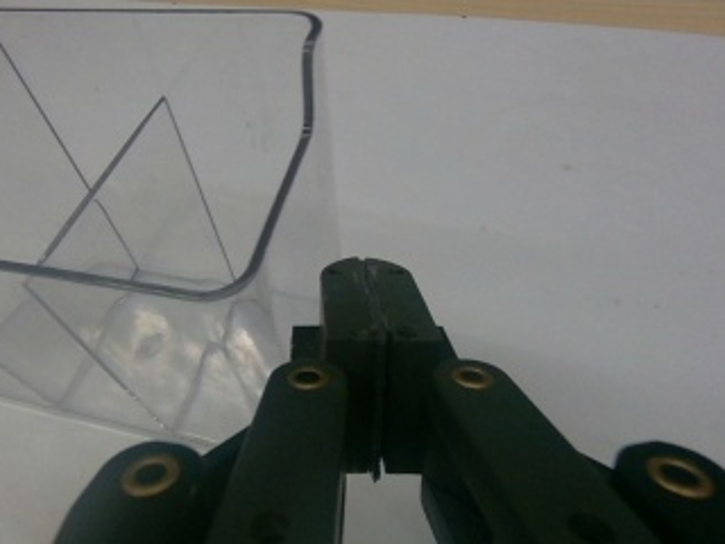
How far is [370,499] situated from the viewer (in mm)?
136

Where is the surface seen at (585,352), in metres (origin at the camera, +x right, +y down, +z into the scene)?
(0.071, 0.026, 0.164)

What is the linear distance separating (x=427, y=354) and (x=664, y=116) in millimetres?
218

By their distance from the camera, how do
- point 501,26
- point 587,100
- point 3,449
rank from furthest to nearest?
point 501,26
point 587,100
point 3,449

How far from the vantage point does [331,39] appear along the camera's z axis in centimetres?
29.8

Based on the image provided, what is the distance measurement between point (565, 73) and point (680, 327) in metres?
0.151

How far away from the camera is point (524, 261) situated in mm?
187

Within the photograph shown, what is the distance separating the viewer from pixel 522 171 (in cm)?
21.8

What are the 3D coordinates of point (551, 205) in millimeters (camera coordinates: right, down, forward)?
(75, -27, 205)

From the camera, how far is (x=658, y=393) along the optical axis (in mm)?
155

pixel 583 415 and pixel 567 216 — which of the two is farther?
pixel 567 216

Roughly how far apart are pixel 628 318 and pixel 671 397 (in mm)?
28

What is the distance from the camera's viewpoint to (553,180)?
0.214 meters

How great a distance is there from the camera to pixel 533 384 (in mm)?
158

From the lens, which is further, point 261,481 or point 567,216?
point 567,216

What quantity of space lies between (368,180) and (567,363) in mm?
109

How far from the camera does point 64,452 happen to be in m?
0.146

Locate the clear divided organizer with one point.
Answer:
(64, 205)
